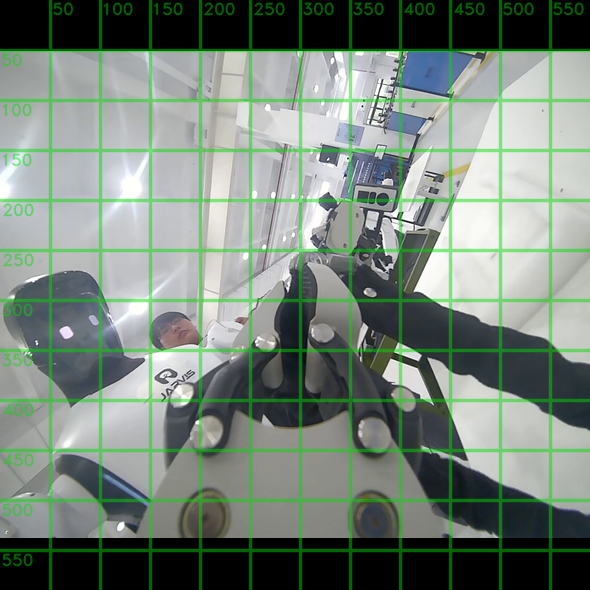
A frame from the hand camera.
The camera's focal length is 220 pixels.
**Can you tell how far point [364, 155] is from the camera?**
4.21m

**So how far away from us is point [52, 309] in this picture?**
0.36m

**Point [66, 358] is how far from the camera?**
0.37m

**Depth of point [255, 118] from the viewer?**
3.76m

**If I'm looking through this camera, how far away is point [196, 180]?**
3.86m

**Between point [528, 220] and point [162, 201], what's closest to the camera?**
Point [528, 220]

